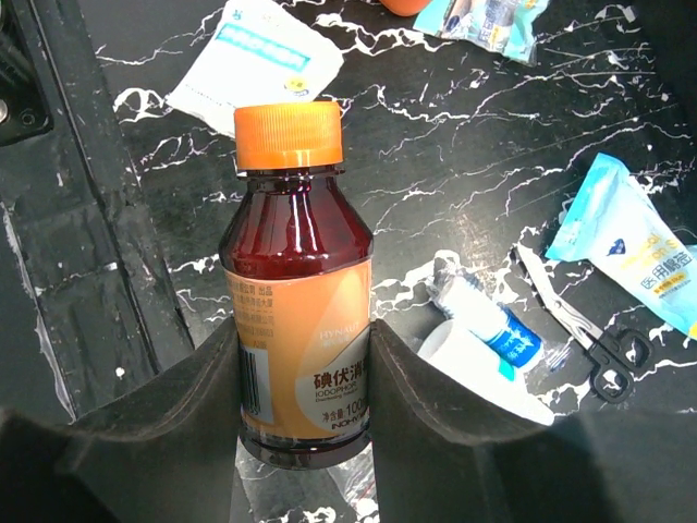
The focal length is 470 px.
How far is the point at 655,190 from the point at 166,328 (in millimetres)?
419

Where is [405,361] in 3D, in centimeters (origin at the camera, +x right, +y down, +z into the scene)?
(1.3, 2.2, 10.6)

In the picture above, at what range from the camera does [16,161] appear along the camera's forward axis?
0.332m

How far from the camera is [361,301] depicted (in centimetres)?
12.7

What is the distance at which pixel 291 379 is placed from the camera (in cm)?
12.2

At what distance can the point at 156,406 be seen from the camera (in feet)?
0.249

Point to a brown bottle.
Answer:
(296, 272)

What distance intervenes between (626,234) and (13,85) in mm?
480

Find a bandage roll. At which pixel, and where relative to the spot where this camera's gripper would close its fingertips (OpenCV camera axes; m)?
(481, 316), offset (0.110, 0.020, 0.203)

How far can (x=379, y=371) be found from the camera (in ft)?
0.356

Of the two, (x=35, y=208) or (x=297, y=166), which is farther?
(x=35, y=208)

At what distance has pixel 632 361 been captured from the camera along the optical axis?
39.9cm

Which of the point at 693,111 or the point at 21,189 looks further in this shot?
the point at 693,111

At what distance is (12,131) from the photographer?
1.083ft

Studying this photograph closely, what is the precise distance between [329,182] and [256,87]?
25.6cm

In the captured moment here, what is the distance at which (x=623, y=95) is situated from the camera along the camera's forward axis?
0.425m

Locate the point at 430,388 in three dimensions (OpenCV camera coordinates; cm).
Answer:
(1.5, 2.4, 9.0)

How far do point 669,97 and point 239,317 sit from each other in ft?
1.522

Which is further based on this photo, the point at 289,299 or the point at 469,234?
the point at 469,234
